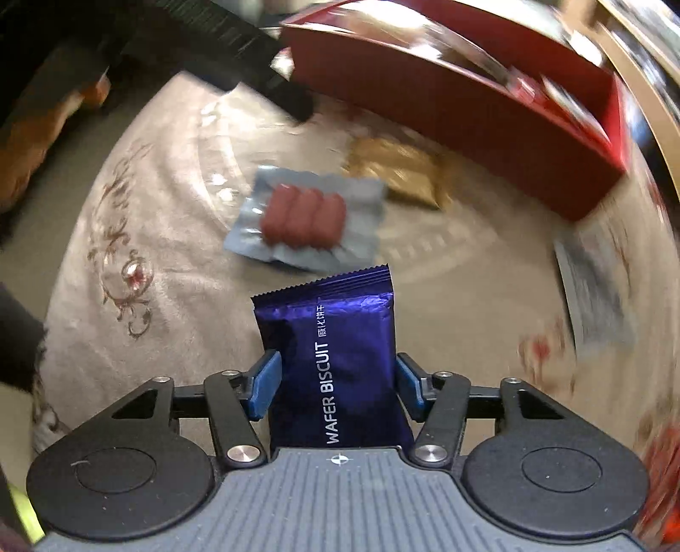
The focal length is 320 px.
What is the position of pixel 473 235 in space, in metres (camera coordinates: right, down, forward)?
(0.085, -0.034, 0.188)

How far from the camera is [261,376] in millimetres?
105

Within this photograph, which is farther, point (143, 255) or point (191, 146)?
point (191, 146)

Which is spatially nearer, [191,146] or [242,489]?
[242,489]

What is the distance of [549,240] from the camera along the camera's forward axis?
183mm

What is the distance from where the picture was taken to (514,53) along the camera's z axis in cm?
22.4

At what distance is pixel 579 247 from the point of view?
169 mm

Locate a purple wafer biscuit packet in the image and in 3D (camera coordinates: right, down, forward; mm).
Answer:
(335, 331), at (-2, 19, 135)

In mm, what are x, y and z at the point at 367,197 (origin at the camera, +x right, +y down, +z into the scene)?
(17, -56, 190)

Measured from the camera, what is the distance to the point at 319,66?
21.3 centimetres

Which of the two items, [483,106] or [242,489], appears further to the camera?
[483,106]

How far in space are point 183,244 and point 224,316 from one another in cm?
6.5

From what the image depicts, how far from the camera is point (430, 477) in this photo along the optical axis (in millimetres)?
50

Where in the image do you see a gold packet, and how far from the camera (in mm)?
(400,173), 196 mm

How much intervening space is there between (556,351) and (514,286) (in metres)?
0.05

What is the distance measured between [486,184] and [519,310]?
93 millimetres

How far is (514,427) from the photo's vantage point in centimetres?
6.1

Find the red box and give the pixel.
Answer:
(468, 123)

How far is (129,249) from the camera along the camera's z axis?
0.20m

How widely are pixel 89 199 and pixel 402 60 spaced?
0.30m
